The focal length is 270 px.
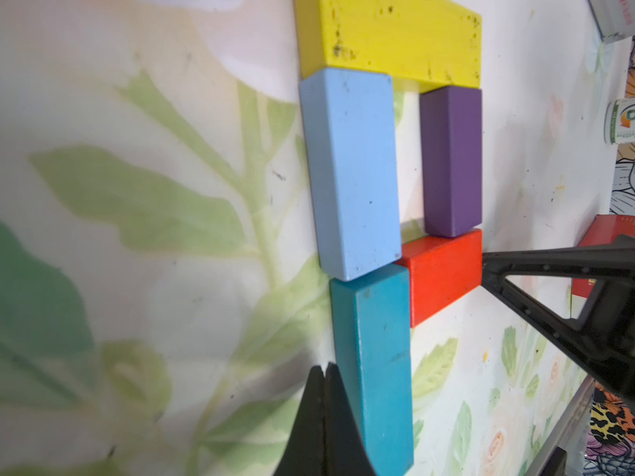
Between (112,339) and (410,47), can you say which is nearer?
(112,339)

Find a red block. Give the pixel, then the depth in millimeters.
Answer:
(441, 276), 120 millimeters

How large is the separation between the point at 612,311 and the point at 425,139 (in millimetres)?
133

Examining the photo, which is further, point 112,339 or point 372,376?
point 372,376

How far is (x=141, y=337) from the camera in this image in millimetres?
71

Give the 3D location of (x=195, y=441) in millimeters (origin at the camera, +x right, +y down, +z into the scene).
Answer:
(-36, 57, 82)

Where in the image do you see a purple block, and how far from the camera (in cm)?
(451, 161), 11.5 cm

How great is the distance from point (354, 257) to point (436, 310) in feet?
0.20

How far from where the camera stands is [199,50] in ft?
0.23

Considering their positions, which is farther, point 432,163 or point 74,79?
point 432,163

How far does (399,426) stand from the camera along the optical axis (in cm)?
11.5

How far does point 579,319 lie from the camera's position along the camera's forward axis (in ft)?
0.52

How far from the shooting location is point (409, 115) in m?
0.12

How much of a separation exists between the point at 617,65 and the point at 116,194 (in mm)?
535

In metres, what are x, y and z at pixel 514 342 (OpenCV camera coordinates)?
(0.168, 0.083, 0.223)

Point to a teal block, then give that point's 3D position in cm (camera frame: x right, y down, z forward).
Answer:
(375, 371), at (2.2, 4.8, 10.3)

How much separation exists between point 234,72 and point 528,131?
21.6 centimetres

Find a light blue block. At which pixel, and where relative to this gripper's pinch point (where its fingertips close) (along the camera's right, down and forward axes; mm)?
(352,173), offset (8, -68, -11)

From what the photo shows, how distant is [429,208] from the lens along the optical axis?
0.422 feet

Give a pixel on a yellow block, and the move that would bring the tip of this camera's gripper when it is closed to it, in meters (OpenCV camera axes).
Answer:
[391, 41], offset (0.021, -0.110, -0.010)

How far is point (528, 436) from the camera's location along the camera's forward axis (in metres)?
0.28

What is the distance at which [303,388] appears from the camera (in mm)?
102
